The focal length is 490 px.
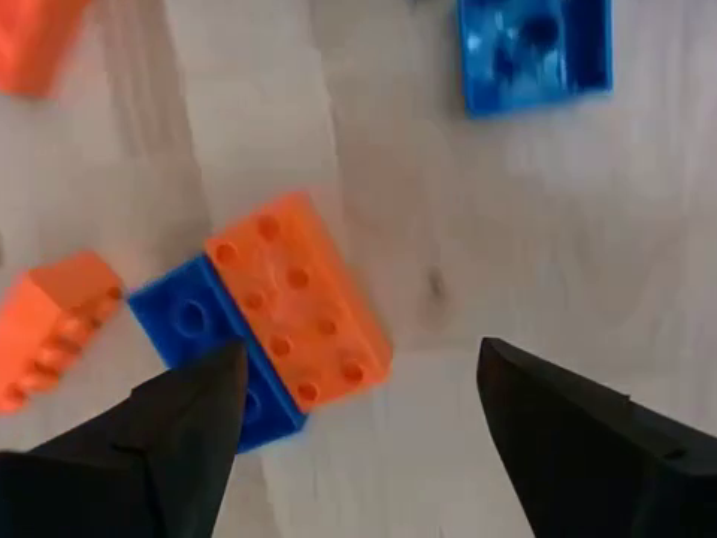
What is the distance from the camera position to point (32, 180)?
171 millimetres

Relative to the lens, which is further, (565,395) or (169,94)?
(169,94)

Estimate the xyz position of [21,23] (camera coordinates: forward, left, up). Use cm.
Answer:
(13.7, 10.1, 7.4)

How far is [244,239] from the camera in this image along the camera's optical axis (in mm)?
139

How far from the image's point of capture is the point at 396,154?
0.147 meters

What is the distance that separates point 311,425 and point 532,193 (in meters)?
0.111

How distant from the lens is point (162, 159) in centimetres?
16.0

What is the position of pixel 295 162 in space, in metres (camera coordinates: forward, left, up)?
(0.153, 0.020, 0.034)

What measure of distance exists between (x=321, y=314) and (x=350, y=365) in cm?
1.8

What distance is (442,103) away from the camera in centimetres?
14.1

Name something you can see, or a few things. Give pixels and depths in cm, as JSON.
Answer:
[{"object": "blue block", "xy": [190, 322], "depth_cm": 14.9}, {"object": "orange block", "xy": [299, 298], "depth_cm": 14.2}]

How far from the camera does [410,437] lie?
173mm

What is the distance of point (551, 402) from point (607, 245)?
0.265ft

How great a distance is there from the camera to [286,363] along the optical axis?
0.482 ft

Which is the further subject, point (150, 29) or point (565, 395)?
point (150, 29)

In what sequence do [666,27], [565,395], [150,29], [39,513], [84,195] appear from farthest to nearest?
[84,195] > [150,29] > [666,27] > [565,395] > [39,513]

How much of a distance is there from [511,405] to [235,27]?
13.0 centimetres

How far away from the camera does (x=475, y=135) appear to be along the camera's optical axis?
14.2 centimetres
